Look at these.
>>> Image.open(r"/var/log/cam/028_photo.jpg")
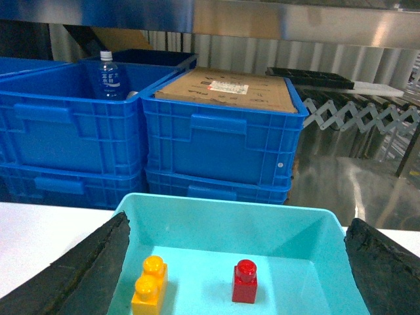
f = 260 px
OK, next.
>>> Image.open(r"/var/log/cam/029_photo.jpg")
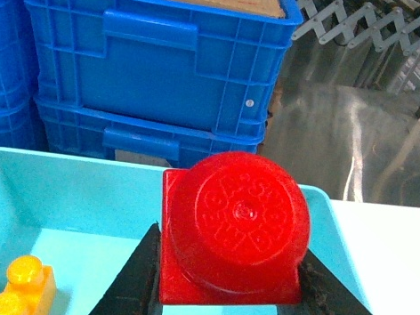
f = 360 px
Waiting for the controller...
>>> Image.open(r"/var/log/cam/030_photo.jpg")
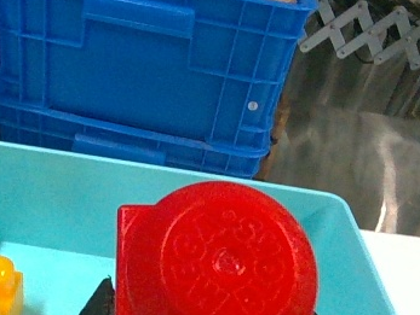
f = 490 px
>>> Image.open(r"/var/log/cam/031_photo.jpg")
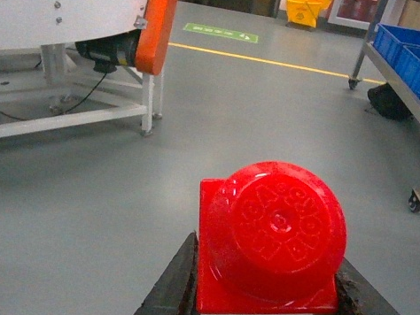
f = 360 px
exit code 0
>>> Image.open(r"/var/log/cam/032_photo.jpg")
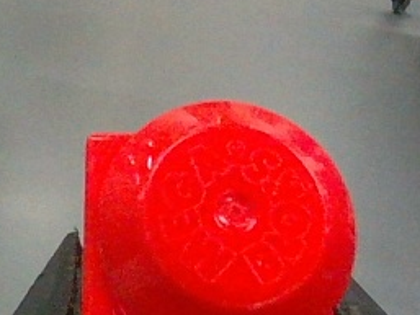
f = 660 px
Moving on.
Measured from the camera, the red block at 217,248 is 3 inches away.
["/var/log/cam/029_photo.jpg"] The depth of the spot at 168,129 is 18 inches.
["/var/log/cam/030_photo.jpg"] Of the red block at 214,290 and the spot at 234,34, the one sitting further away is the spot at 234,34.
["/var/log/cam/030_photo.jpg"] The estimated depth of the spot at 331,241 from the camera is 15 inches.
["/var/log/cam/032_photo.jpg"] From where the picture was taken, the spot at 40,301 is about 3 inches away.
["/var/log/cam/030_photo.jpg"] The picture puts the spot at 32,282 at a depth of 15 inches.
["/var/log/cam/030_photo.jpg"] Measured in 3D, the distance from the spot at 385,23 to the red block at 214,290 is 57 inches.
